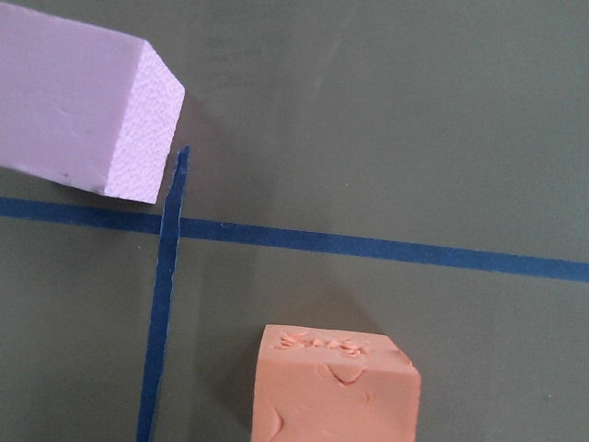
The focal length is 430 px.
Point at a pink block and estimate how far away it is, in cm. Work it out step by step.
Position in the image: (90, 98)
Edge pixels: (58, 182), (97, 27)
Size in the image = sqrt((97 - 58)^2 + (182 - 27)^2) = 160 px
Physical size: about 5.9 cm
Depth = focal length * physical size / size in the image = 430 * 5.9 / 160 = 15.9 cm
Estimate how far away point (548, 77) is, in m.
0.219
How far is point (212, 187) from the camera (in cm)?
21.7
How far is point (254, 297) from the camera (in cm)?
21.6
